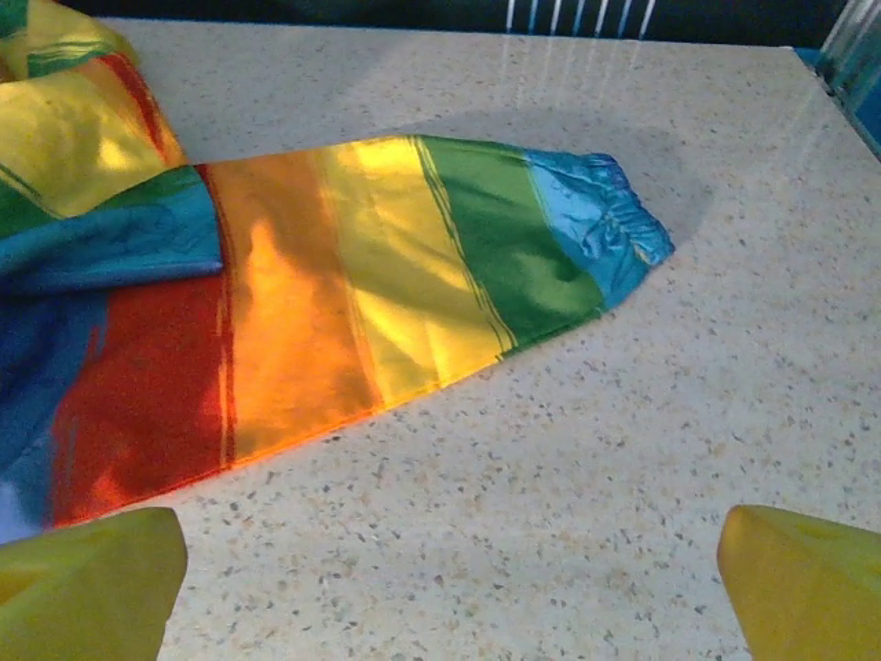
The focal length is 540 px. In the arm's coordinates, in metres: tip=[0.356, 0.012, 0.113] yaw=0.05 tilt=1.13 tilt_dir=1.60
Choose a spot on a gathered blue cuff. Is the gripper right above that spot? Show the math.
Gathered blue cuff: pixel (613, 221)
Going straight down, the gripper lands at: (436, 636)
Offset right in the picture ≈ 0.087 m
Offset up in the picture ≈ 0.184 m
Picture right, in the arm's axes = (cos(yaw), sin(yaw)) = (cos(0.05), sin(0.05)) = (0.999, 0.050)
Picture up, in the arm's axes = (-sin(yaw), cos(yaw)) = (-0.050, 0.999)
Move = offset right × picture right + offset up × picture up = 0.087 × (0.999, 0.050) + 0.184 × (-0.050, 0.999) = (0.078, 0.188) m
New position = tip + move = (0.356, 0.012) + (0.078, 0.188) = (0.434, 0.200) m
Length of the move = √(0.078² + 0.188²) = 0.204 m
Lined up (within 0.02 m)? 0.204 ≥ 0.02, so no
